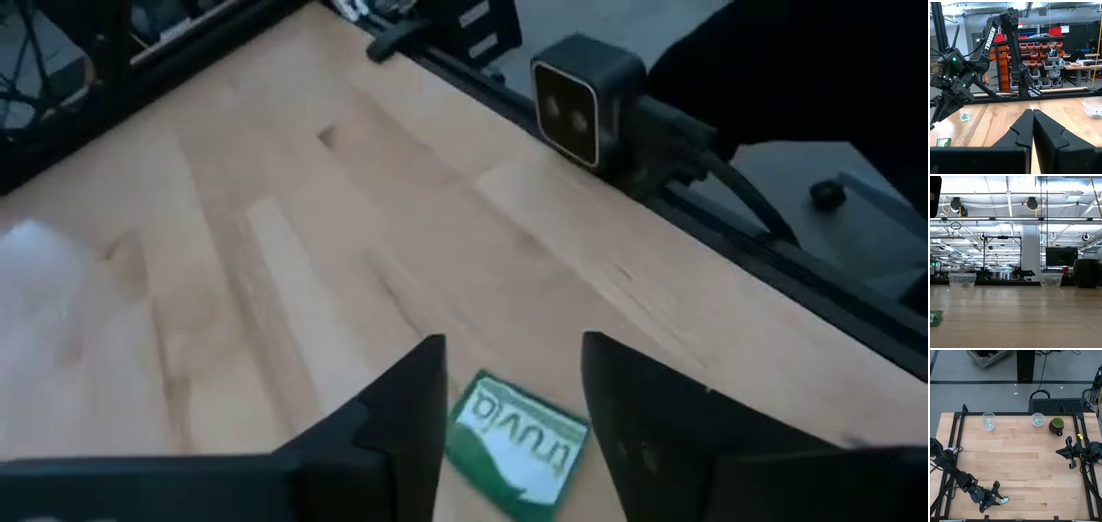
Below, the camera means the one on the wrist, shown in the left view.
Please report the distance between the fingertips and the dark green packet @ [510, 444].
Answer:
The straight-line distance between the gripper tips and the dark green packet @ [510, 444] is 2.8 in.
